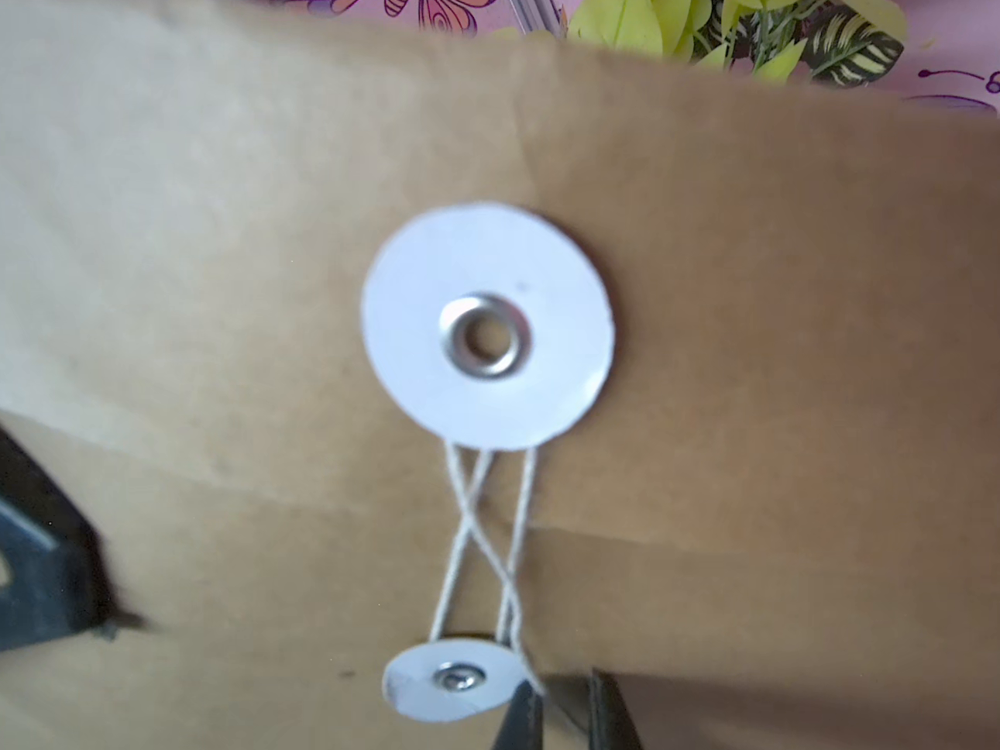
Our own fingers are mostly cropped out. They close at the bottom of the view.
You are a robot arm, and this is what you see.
Check the distance from my fingertips to the white disc seen at <488, 323>. A rough figure will do. Reply in plain English. Answer: Distance from the claw tips to the white disc seen at <488, 323> is estimated at 3 inches.
In this wrist-cam shot, is the file bag seen at <878, 319> right of the fingers? Answer: Yes
What is the up/down distance the TCP must travel in the tool frame to align with the file bag seen at <878, 319>? A rough figure will do. Reply in plain English. Answer: Measured in the wrist cam image, the file bag seen at <878, 319>'s vertical distance from the end effector's aim line is 3 inches up.
